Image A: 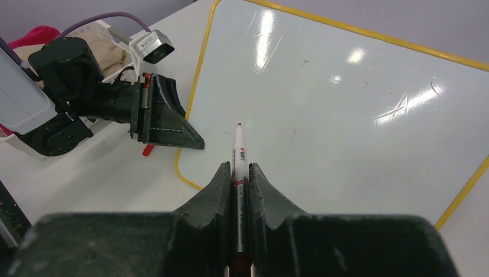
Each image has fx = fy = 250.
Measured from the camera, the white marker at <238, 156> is 15.5 centimeters away.
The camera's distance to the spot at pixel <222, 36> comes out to 32.8 centimeters.
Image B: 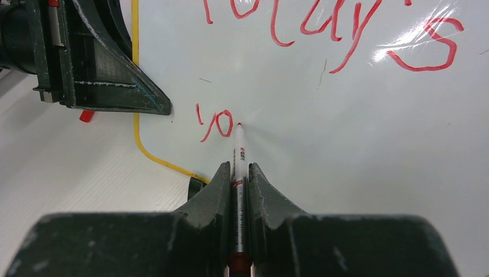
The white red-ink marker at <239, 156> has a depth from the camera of 15.6 centimeters.
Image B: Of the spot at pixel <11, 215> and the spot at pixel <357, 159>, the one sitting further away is the spot at pixel <11, 215>.
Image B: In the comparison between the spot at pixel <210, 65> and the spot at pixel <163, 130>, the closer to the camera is the spot at pixel <210, 65>.
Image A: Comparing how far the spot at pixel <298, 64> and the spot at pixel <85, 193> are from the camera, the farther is the spot at pixel <85, 193>.
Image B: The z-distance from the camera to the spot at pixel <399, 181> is 19.2 centimeters.
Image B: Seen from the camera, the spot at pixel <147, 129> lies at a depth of 25.1 centimeters.
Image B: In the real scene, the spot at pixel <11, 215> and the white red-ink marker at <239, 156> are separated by 28.3 centimeters, point to point.
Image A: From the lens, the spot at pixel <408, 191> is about 27.9 centimeters away.
